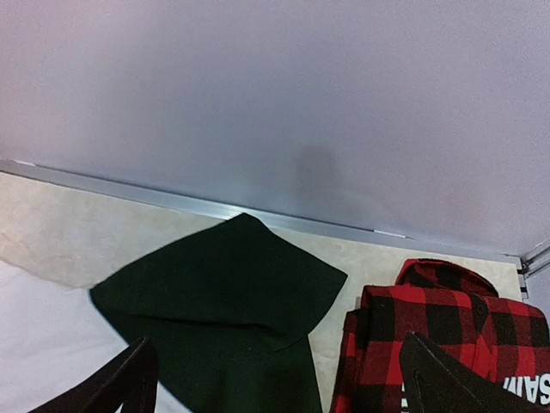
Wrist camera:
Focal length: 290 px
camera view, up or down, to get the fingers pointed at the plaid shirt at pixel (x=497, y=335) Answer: down
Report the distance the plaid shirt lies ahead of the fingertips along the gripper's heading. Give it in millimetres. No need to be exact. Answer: 78
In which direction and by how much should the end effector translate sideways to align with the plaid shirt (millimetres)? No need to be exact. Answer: right by 222
